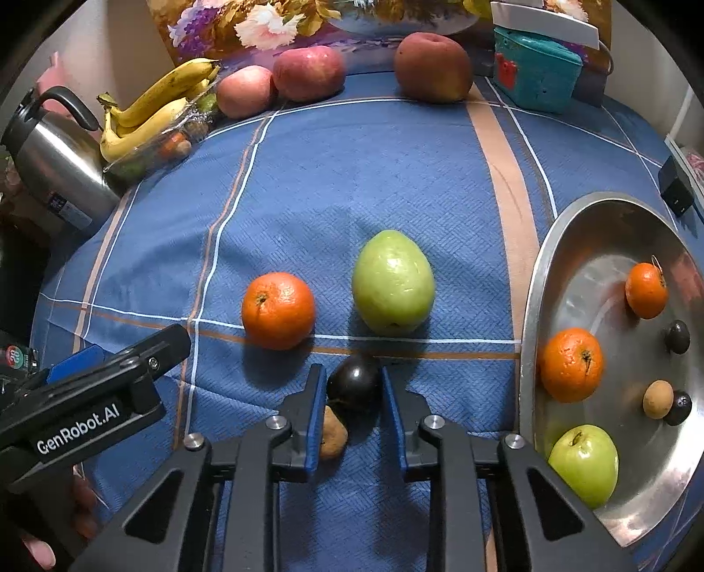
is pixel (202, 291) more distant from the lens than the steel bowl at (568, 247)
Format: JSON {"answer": true}
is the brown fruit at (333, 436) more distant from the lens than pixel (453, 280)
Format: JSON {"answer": false}
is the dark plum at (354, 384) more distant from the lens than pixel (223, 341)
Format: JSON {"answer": false}
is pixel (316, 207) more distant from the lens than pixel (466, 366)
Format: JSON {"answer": true}
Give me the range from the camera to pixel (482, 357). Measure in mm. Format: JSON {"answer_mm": 122}
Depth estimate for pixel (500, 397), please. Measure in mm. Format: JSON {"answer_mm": 113}
